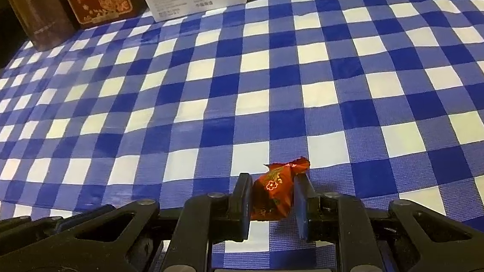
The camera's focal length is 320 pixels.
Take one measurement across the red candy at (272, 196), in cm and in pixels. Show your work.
Physical size ≈ 3.0 cm
Endpoints: (262, 221), (287, 162)
Apparent size = sqrt((287 - 262)^2 + (221 - 162)^2) = 64 px
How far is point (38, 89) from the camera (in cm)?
34.4
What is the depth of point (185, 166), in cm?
22.6
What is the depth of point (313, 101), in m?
0.247
